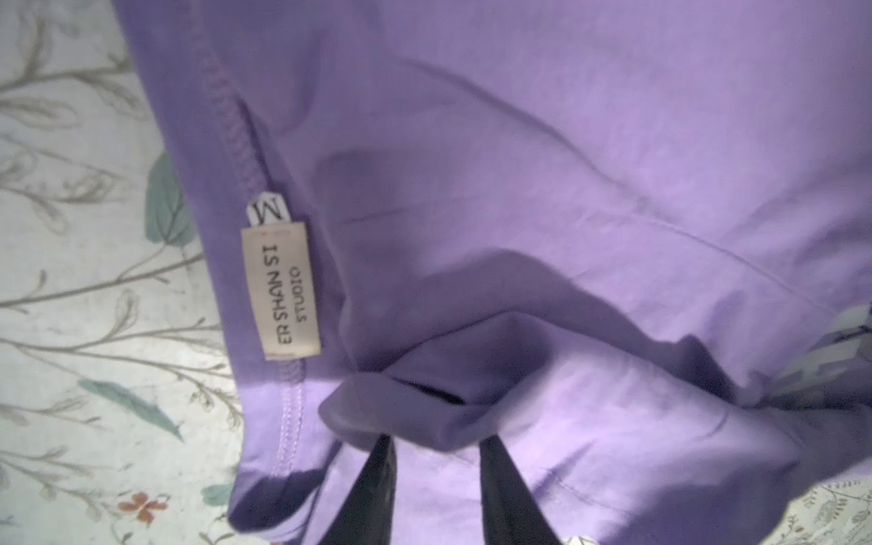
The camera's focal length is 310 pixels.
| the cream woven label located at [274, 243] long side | 0.040 m |
